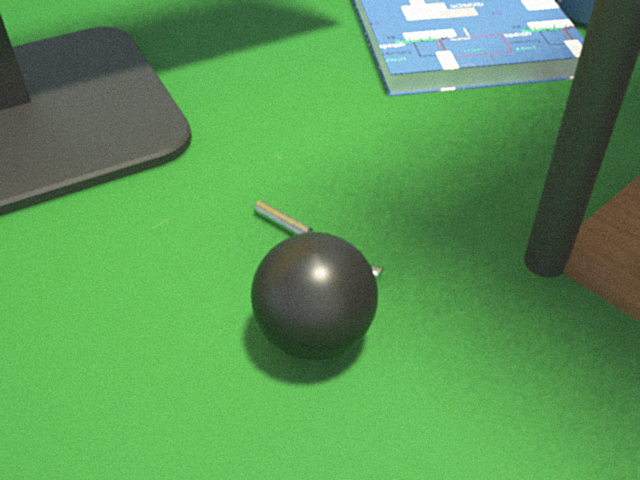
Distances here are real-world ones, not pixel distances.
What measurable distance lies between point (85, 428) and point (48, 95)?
250mm

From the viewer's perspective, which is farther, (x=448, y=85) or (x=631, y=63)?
(x=448, y=85)

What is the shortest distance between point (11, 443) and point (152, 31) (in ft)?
1.13

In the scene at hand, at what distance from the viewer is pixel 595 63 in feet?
0.92

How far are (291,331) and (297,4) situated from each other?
35.7 cm

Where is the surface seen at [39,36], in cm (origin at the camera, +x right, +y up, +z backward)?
(-21.2, 15.3, -54.3)

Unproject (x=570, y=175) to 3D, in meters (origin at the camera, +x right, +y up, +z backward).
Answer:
(0.111, 0.029, -0.319)

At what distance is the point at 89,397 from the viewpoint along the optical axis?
1.043 feet

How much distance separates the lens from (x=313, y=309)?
0.29 meters

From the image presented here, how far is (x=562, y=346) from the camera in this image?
0.34 metres

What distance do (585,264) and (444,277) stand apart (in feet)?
0.23

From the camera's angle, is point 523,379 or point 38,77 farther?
point 38,77

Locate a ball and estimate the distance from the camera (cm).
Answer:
(314,295), 29.3 cm

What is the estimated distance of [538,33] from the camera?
50.3 cm

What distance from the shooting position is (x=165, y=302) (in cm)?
35.6

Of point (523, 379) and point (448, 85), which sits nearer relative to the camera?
point (523, 379)

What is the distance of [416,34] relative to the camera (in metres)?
0.50

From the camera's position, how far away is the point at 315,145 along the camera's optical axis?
0.44 m
